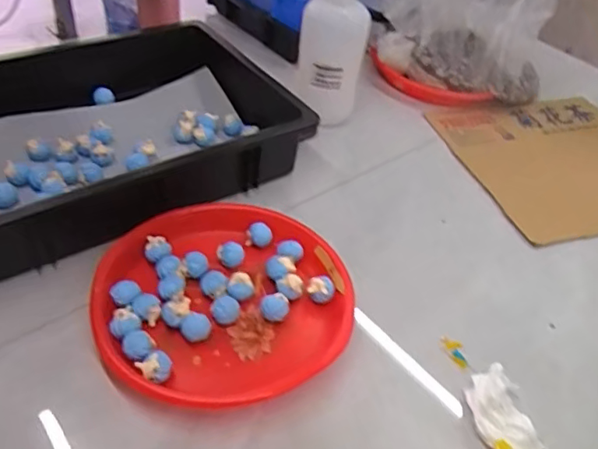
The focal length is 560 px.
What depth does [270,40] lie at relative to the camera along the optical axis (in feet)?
3.371

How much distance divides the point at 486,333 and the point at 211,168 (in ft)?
1.159

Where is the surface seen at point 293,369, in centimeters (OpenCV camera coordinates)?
(-0.5, 13.0, 50.6)

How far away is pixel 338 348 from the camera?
1.713ft

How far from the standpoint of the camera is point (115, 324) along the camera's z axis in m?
0.525

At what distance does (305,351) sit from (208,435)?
11.7cm

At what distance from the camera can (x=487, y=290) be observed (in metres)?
0.644

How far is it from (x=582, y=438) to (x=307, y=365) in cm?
26.2

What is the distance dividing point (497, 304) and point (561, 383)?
0.104 meters

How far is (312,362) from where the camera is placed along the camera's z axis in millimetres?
511

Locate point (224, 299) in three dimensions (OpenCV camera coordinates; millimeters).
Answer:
(-75, 75, 566)

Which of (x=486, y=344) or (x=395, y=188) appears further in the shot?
(x=395, y=188)

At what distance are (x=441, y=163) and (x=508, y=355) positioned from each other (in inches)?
12.67

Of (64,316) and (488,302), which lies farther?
(488,302)

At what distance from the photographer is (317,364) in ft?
1.667

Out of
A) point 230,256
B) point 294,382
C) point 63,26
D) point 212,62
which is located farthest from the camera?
point 63,26

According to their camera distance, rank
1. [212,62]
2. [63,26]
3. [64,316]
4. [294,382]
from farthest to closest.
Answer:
[63,26]
[212,62]
[64,316]
[294,382]

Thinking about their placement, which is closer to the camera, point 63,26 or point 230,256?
point 230,256

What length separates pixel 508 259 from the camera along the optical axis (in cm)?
68.3

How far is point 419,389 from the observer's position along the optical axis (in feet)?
1.718

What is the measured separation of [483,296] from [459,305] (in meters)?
0.032

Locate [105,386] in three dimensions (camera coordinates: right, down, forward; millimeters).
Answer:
(-172, 144, 502)

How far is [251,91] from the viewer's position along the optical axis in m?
0.773
